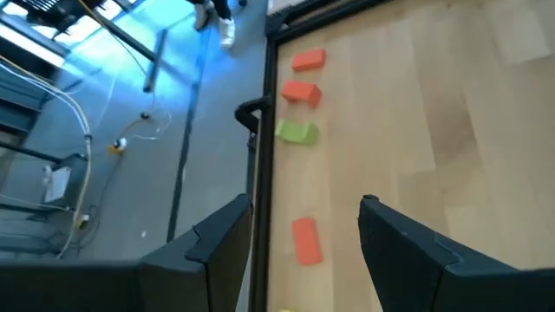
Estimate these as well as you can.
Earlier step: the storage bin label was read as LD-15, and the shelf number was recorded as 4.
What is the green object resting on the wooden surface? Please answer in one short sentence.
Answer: It is a green block.
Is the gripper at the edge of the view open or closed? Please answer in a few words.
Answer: The gripper is open.
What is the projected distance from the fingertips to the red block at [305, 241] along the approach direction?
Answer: 23.1cm
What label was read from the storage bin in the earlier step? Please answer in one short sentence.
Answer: The storage bin label was read as LD-15.
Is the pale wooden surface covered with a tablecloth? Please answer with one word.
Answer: No
